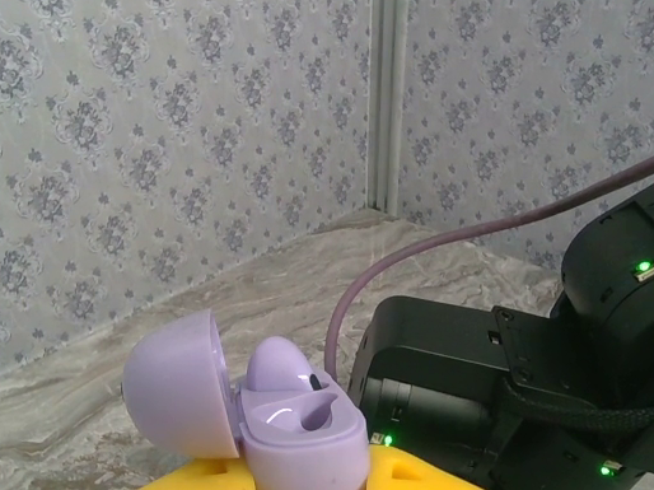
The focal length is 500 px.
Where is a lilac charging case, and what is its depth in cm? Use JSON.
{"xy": [300, 437], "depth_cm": 7.5}
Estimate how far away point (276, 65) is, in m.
0.68
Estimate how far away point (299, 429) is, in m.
0.09
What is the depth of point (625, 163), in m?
0.62
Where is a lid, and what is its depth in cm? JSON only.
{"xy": [176, 387], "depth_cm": 7.3}
